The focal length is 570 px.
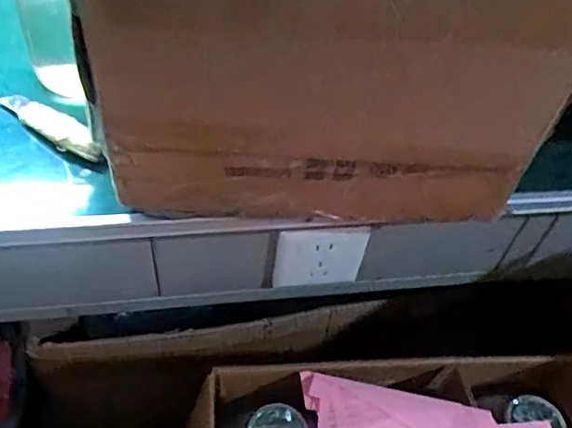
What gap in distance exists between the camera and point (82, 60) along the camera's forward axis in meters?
0.29

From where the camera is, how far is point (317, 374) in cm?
48.5

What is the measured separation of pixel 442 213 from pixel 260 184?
0.15 meters

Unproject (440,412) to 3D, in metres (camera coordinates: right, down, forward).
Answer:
(0.126, 0.162, 0.471)

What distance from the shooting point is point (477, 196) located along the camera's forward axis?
1.412 ft

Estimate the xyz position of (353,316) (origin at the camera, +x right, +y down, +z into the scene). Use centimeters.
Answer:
(7.7, 11.8, 66.0)

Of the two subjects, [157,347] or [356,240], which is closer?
[356,240]

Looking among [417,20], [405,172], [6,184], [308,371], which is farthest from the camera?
[308,371]

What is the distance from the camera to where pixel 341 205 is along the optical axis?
429 mm

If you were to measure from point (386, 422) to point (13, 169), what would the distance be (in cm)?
36.5

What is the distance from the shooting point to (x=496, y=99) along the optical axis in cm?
37.1

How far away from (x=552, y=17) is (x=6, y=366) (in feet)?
2.56

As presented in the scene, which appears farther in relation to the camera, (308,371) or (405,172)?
(308,371)

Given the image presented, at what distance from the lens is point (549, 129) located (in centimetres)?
37.5

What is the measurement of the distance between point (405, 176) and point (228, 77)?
0.15 metres

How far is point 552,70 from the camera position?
1.155 feet

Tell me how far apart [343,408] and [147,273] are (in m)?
0.20

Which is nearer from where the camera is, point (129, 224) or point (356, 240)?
point (129, 224)

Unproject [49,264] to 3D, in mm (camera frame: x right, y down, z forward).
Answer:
(-202, 43, 480)

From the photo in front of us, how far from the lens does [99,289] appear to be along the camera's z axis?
516mm

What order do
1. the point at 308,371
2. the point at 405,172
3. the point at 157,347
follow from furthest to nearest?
the point at 157,347
the point at 308,371
the point at 405,172

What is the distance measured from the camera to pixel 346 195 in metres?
0.42

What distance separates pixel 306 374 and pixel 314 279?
0.09 meters
